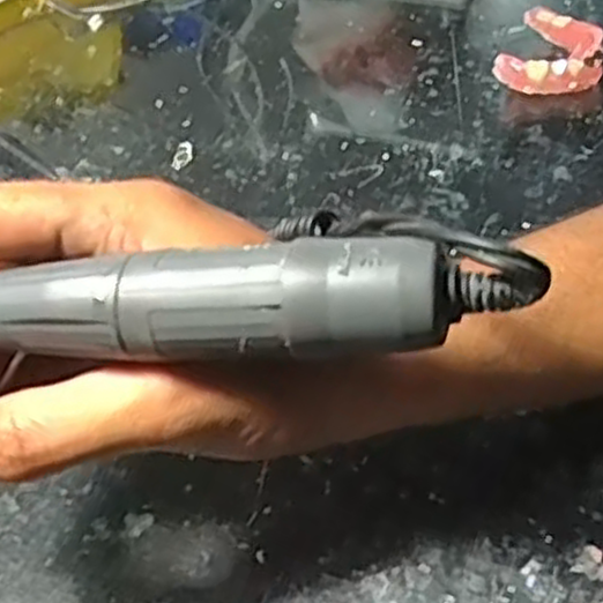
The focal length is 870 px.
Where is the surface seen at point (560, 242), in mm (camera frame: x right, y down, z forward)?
(80, -18, 258)

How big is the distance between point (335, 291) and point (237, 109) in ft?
0.906

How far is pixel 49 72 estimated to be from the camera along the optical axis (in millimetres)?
509

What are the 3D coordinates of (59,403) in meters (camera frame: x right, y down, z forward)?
(-0.056, 0.023, 0.221)

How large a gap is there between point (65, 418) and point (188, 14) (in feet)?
1.217

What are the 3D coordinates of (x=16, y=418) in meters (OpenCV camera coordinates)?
(-0.065, 0.027, 0.221)

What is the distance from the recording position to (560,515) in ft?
0.903

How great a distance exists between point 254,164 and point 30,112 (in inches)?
5.54

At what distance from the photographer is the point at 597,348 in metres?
0.250

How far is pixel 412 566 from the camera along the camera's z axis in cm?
27.6

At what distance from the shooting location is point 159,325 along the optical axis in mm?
207

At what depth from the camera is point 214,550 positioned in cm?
29.7

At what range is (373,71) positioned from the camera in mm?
584

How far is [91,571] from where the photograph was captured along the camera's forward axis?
30.3 centimetres

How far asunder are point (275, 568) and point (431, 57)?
10.88 inches

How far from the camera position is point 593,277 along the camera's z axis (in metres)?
0.249

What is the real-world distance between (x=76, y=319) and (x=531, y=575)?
155mm

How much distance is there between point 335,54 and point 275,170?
20.5 centimetres
